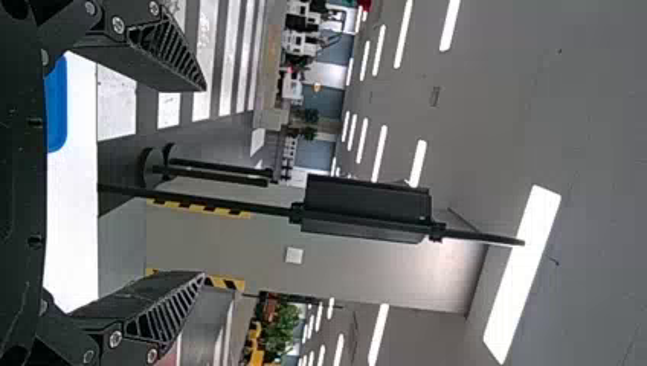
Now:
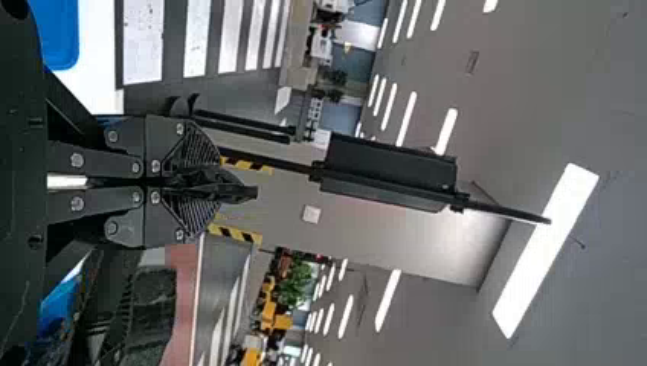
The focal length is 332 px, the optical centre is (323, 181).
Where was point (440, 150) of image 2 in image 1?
[414, 181]
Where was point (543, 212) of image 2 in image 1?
[517, 234]
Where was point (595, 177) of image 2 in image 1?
[558, 197]
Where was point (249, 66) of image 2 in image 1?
[223, 112]
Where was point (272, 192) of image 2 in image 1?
[253, 237]
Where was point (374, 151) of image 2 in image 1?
[351, 189]
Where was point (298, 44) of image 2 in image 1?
[269, 88]
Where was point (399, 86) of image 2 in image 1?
[369, 120]
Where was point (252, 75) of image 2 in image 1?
[226, 120]
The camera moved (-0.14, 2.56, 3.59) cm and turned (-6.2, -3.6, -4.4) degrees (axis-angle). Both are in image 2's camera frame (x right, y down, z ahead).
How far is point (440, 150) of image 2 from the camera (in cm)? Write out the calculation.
Match in image 1: (414, 181)
Lens distortion: small
With the camera's turn undone = (414, 181) rotated by (6.2, 3.6, 4.4) degrees = (438, 153)
Shift in y = 153 - 150 = 3 px, too small to triangulate
Depth by eye ≈ 443.5 cm
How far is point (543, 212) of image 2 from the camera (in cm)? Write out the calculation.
Match in image 1: (517, 234)
Lens distortion: small
With the camera's turn undone = (517, 234) rotated by (6.2, 3.6, 4.4) degrees = (540, 215)
Shift in x = 540 - 543 = -3 px, too small to triangulate
Depth by eye ≈ 219.7 cm
